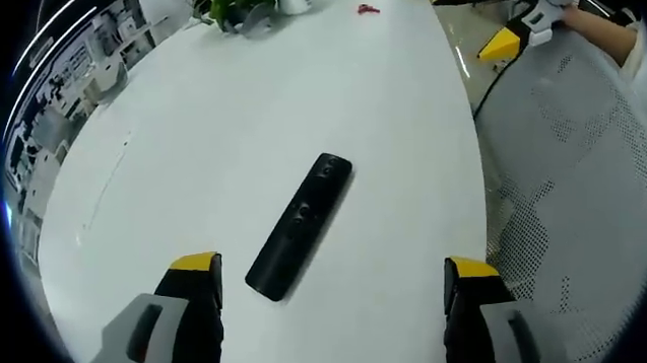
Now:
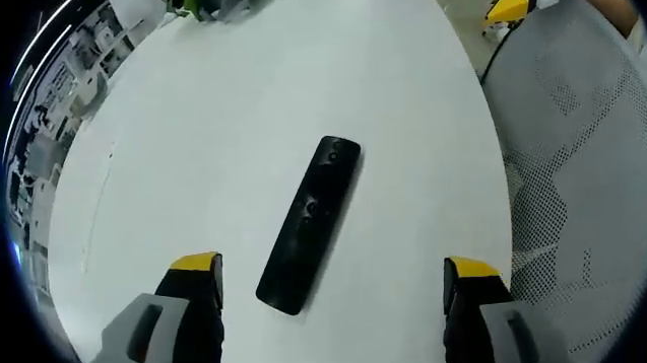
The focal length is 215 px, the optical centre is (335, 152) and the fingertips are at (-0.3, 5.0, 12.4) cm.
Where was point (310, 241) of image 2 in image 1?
[298, 239]
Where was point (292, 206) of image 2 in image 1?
[287, 208]
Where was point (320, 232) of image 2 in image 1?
[308, 232]
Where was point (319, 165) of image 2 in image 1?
[314, 177]
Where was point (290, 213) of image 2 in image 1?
[285, 213]
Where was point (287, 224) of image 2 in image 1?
[281, 223]
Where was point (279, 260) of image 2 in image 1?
[270, 252]
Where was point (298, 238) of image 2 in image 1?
[288, 236]
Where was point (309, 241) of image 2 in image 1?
[298, 239]
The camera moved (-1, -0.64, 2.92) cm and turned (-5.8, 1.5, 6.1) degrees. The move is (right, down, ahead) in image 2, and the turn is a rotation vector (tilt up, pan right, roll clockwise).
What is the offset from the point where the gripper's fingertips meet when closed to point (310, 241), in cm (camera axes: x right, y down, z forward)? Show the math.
Same point in image 1: (298, 239)
Lens distortion: small
Without the rotation = (298, 239) rotated by (5.8, -1.5, -6.1) degrees = (302, 219)
Shift in y = 219 - 241 = -22 px
Pixels from centre = 219 - 152 = 67 px
Depth = (focal length * move down - pixels from centre * move ahead) / shift = (215 * (-0.64) - 67 * 2.92) / (-22) = (-137.6 - 195.64) / (-22) = -333.24 / (-22) = 15.1 cm
Right of the camera ≈ -1.9 cm
Down from the camera ≈ 6.8 cm
Offset = (right, down, depth) - fingertips = (-1.9, 6.8, 15.1) - (-0.3, 5.0, 12.4) = (-1.6, 1.8, 2.7) cm
Is that point where the fingertips would close? no
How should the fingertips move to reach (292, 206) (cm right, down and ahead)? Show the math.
Same point in image 1: (287, 208)
Lens distortion: small
Without the rotation = (287, 208) rotated by (5.8, -1.5, -6.1) degrees = (287, 191)
Shift in y = 191 - 206 = -15 px
Pixels from centre = 191 - 152 = 39 px
Depth = (focal length * move down - pixels from centre * move ahead) / shift = (215 * (-0.64) - 39 * 2.92) / (-15) = (-137.6 - 113.88) / (-15) = -251.48 / (-15) = 16.8 cm
Right of the camera ≈ -3.5 cm
Down from the camera ≈ 4.4 cm
Offset = (right, down, depth) - fingertips = (-3.5, 4.4, 16.8) - (-0.3, 5.0, 12.4) = (-3.2, -0.6, 4.4) cm
Is that point where the fingertips would close? no
